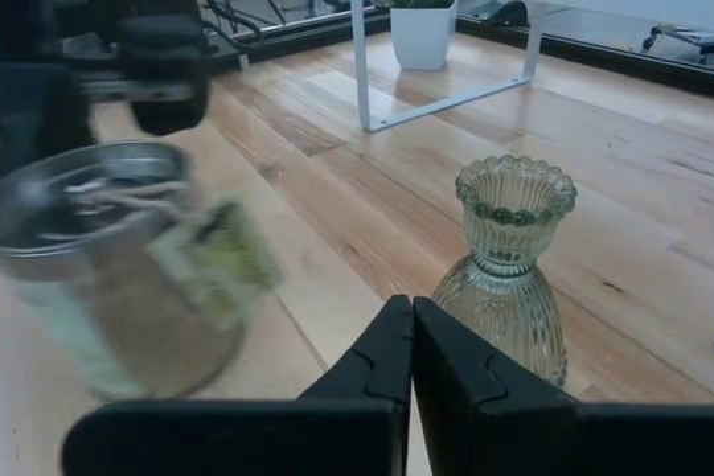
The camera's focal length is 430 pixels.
Looking down the gripper's axis, the fingertips are behind the olive bell-shaped holder near (x=507, y=258) by 3.6 centimetres.
To face the olive bell-shaped holder near (x=507, y=258) head-on, the hand should translate 3.3 centimetres to the right and 0.0 centimetres up.
